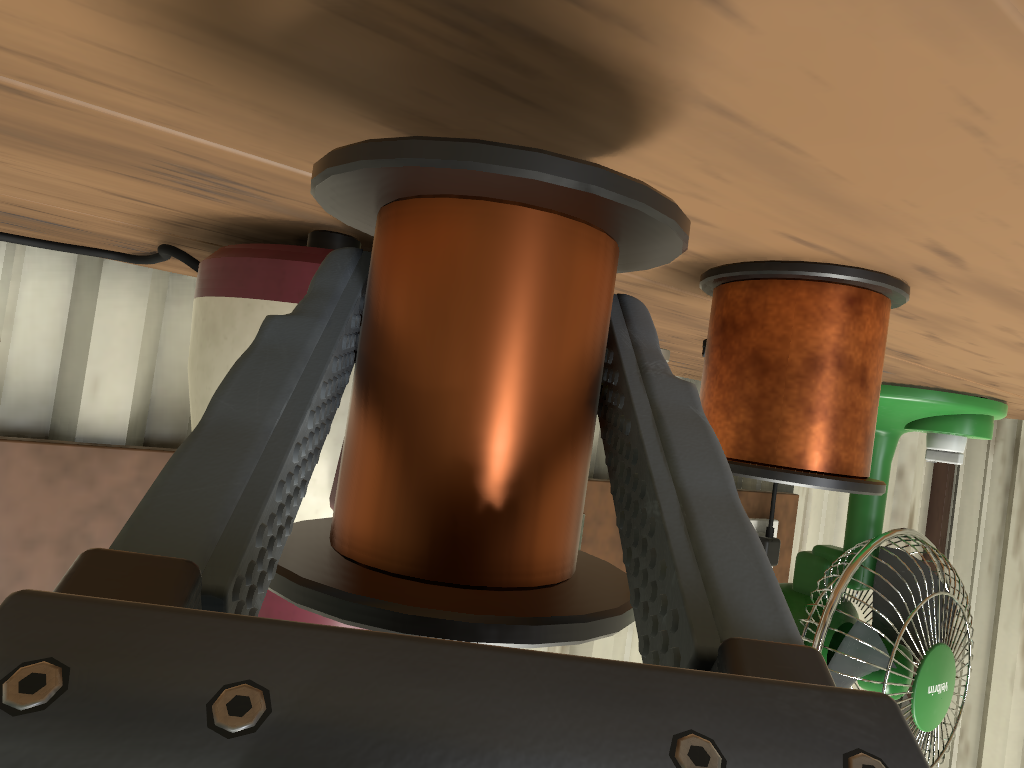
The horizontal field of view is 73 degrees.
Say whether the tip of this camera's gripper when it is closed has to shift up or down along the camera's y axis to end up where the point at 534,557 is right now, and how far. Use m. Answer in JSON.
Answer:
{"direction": "down", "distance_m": 0.051}

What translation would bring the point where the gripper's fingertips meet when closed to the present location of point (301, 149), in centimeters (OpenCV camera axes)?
(-5.6, -5.0, 3.8)

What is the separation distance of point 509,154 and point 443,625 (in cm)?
7.5

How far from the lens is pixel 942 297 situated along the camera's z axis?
27.6 cm

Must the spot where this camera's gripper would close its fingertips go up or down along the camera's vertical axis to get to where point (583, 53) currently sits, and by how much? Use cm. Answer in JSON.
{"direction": "up", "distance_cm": 4.1}

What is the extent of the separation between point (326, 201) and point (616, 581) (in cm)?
10.0

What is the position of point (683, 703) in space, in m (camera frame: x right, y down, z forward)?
(0.015, 0.028, 0.061)

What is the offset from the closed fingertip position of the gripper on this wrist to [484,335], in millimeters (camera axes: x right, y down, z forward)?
(1, 11, -43)

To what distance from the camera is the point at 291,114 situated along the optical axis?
0.18 m

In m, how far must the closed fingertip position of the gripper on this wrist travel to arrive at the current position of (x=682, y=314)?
0.26

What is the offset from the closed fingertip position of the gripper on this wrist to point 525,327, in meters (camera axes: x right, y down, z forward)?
(0.009, 0.009, -0.042)

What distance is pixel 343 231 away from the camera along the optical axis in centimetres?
31.0

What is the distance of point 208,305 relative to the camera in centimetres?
32.0

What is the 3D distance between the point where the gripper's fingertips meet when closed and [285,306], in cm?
15.9

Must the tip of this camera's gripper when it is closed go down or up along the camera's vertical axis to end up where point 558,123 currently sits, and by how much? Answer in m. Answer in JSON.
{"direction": "up", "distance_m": 0.041}

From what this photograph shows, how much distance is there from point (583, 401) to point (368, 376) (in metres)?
0.04

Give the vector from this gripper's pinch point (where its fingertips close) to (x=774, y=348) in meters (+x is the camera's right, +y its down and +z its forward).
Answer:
(0.103, 0.006, 0.090)

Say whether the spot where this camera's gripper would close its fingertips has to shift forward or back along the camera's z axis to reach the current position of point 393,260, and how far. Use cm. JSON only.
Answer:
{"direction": "back", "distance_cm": 3.5}

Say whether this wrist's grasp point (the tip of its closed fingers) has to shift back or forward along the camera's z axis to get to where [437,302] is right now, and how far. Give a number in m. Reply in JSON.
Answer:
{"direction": "back", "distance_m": 0.042}

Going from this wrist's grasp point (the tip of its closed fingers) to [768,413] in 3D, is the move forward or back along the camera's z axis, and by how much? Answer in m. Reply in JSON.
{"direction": "forward", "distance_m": 0.089}
